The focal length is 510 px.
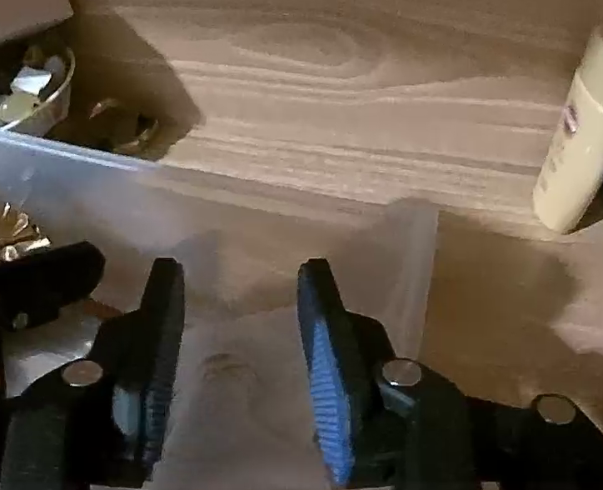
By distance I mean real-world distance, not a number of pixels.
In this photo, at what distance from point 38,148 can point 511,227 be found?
22.4 centimetres

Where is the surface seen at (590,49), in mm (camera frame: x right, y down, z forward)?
(132, -79, 191)

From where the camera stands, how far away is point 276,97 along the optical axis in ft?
0.897

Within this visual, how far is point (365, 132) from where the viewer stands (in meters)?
0.281

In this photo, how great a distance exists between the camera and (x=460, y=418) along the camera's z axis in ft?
0.230

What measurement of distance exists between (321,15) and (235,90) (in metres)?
0.069

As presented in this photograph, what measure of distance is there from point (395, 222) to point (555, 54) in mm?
148

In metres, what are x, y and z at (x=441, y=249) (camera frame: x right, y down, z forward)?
(0.068, 0.004, 0.245)

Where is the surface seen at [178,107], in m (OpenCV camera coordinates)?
(-0.072, -0.081, 0.290)

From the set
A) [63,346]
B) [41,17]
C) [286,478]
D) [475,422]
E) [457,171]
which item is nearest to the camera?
[475,422]

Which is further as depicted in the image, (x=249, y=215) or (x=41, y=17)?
(x=41, y=17)

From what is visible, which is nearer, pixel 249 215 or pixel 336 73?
pixel 249 215

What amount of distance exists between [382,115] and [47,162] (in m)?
0.174

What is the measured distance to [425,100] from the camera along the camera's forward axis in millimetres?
258

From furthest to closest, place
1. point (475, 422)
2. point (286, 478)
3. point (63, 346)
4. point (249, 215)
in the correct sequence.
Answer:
1. point (63, 346)
2. point (249, 215)
3. point (286, 478)
4. point (475, 422)

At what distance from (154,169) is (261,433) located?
96 mm

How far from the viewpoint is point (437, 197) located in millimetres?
268

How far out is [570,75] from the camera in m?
0.229

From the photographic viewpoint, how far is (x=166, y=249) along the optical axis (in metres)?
0.193

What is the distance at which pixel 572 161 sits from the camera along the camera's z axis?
0.710ft

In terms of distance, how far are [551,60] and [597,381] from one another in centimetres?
15.4

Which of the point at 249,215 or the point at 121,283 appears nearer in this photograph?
the point at 249,215

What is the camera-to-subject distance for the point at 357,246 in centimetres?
15.8
